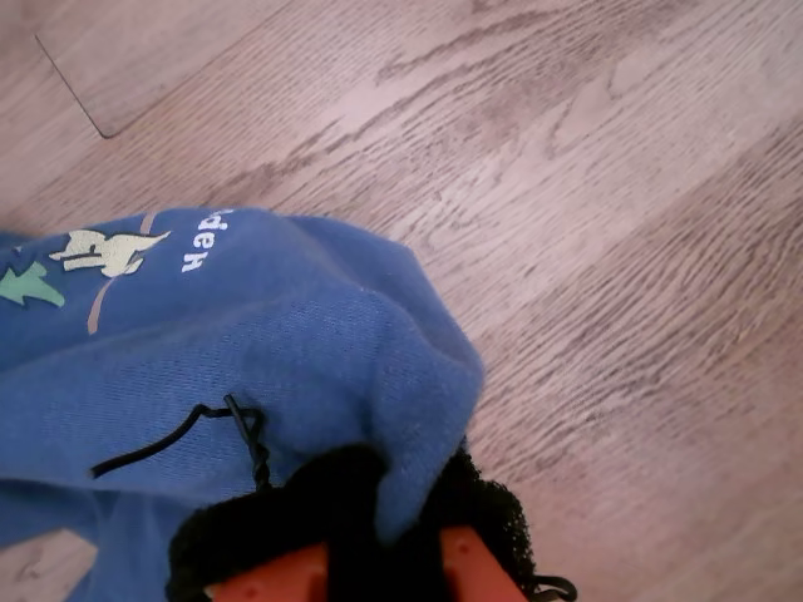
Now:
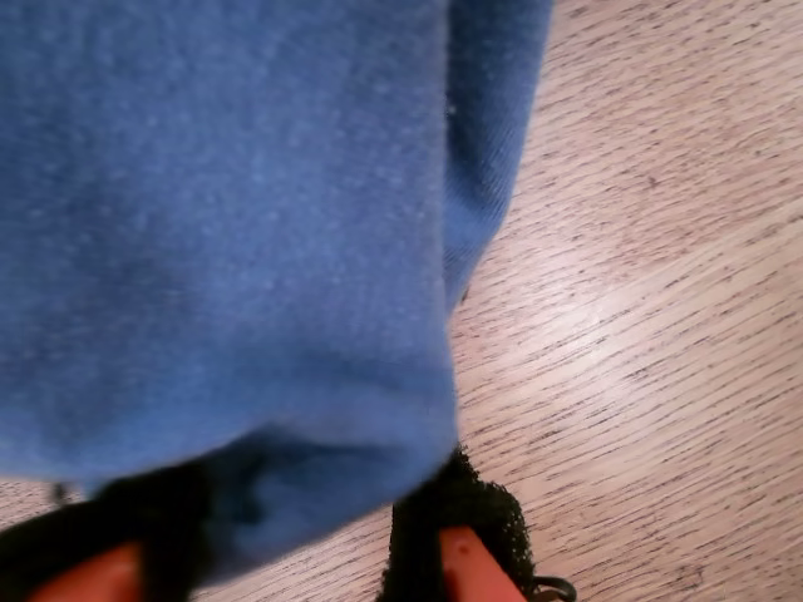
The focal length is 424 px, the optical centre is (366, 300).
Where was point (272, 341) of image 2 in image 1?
out of view
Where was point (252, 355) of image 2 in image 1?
out of view
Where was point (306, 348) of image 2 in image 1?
out of view
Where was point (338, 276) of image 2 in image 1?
out of view
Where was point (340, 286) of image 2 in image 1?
out of view
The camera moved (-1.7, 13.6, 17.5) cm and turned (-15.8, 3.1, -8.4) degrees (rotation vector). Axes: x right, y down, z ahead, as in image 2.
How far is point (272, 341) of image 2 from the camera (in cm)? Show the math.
Match in image 1: out of view, so can't triangulate
Depth by eye: about 10.1 cm
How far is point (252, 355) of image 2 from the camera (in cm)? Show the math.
Match in image 1: out of view, so can't triangulate
Depth by eye: about 10.1 cm
